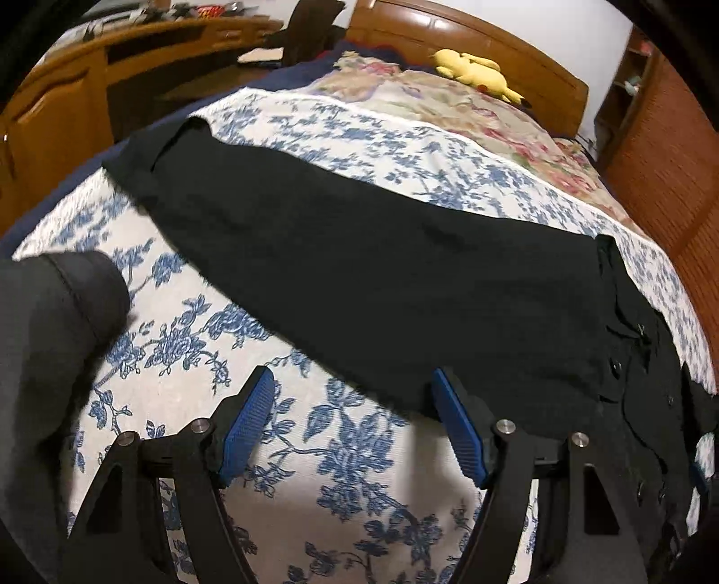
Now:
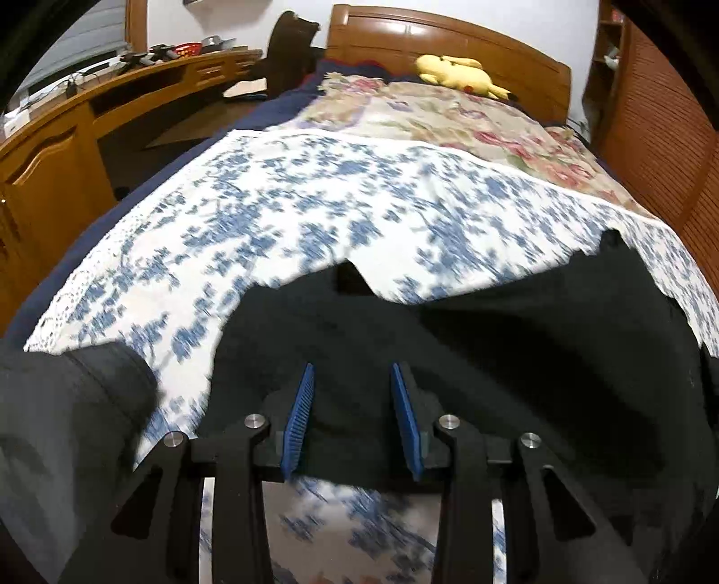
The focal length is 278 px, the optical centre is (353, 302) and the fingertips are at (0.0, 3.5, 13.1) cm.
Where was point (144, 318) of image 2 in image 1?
[128, 243]
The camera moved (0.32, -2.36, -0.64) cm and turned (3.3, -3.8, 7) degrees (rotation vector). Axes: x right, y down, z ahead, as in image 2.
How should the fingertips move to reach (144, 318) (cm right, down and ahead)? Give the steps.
Match in image 1: (128, 243)
Lens distortion: too large to triangulate
Estimated depth ≈ 14.9 cm
Right of the camera ≈ -14.2 cm
Down from the camera ≈ 1.1 cm
Offset = (right, down, depth) - fingertips = (-14.2, 1.1, 14.9) - (0.0, 3.5, 13.1) = (-14.2, -2.4, 1.8) cm
Would the fingertips close on that exact spot? no
